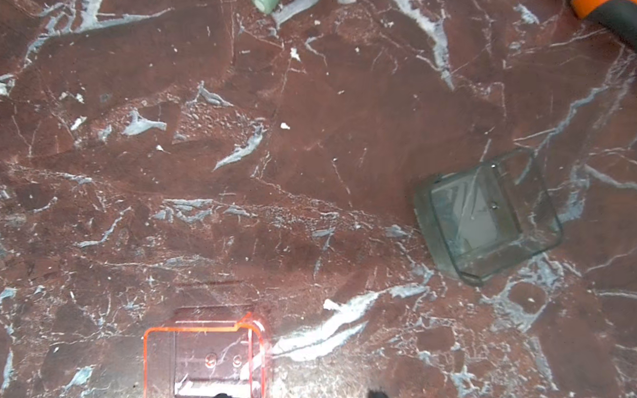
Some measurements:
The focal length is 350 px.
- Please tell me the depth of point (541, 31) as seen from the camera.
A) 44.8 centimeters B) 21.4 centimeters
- B) 21.4 centimeters
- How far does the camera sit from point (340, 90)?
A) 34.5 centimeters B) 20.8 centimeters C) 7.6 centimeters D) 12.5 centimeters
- B) 20.8 centimeters
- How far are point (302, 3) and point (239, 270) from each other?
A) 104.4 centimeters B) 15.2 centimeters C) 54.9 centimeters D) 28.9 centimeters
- B) 15.2 centimeters
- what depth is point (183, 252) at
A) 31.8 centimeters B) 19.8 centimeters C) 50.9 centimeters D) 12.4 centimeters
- B) 19.8 centimeters
